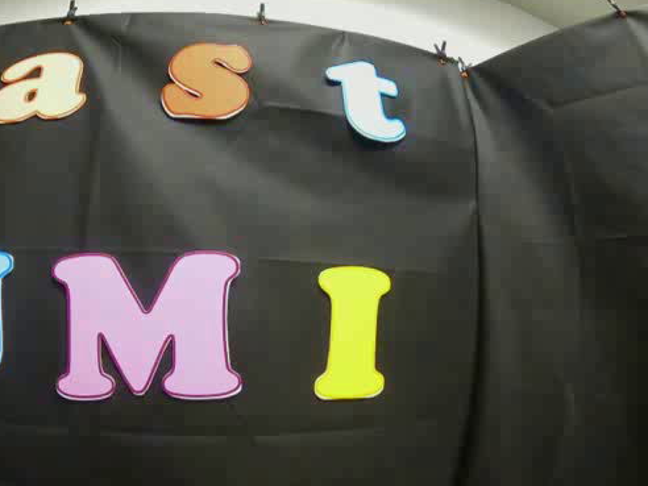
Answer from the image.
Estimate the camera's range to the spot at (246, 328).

about 750 mm

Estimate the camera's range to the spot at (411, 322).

about 857 mm

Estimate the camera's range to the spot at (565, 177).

about 821 mm

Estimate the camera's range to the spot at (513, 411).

about 783 mm

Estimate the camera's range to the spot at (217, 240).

about 776 mm

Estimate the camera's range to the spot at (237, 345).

about 737 mm

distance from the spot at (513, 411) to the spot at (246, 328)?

about 604 mm

